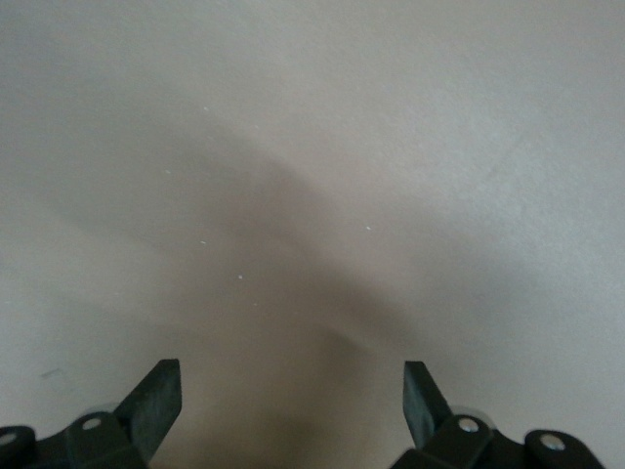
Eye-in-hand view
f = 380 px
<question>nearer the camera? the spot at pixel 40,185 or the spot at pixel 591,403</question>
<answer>The spot at pixel 40,185</answer>
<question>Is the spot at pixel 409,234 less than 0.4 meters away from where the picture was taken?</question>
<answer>Yes</answer>
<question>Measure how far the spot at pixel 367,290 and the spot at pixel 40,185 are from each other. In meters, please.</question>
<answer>0.230 meters</answer>
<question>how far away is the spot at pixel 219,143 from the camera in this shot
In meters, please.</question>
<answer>0.234 meters</answer>
